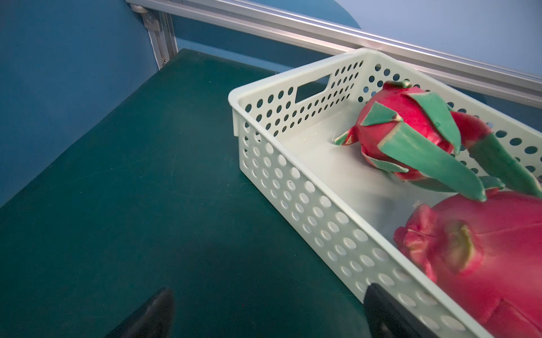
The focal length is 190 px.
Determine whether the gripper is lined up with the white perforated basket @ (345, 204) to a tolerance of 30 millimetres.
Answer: no
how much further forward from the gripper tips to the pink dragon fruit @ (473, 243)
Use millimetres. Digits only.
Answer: 31
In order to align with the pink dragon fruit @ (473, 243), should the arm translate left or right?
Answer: right
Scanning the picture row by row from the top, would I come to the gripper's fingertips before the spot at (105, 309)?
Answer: yes
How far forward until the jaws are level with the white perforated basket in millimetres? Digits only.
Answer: 31
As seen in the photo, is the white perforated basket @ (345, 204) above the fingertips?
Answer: yes
